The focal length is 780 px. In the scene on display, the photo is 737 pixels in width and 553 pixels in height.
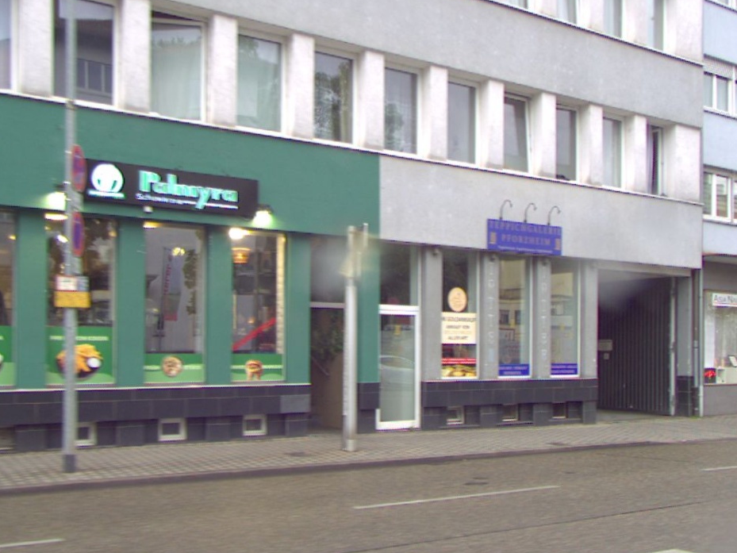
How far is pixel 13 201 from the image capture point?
11166 mm

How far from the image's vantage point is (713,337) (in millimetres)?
22229

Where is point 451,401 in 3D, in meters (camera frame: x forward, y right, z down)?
(16.41, 1.71, 2.51)

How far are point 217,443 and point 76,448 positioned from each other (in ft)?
7.19

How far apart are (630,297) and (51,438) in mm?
15969

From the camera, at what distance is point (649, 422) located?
18024mm

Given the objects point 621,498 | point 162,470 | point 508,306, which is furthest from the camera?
point 508,306

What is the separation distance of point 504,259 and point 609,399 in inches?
205

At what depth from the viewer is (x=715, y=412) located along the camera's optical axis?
20.8 metres

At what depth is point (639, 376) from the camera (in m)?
21.5

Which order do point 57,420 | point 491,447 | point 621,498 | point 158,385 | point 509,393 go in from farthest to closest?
point 509,393, point 491,447, point 158,385, point 57,420, point 621,498

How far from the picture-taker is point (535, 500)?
818 centimetres

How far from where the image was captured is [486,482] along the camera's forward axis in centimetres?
950

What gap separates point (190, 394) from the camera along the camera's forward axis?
41.6ft

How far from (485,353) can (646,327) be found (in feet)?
22.5

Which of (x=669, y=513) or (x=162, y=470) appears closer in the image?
(x=669, y=513)

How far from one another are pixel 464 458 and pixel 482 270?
5.50 meters

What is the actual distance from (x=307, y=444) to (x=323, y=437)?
565 millimetres

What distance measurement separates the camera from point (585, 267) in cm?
1850

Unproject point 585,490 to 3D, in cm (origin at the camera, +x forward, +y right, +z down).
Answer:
(883, 241, 231)

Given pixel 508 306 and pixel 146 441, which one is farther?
pixel 508 306

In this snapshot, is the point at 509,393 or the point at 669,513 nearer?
the point at 669,513

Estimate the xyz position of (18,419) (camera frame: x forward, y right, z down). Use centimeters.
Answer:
(1112, -523, 203)
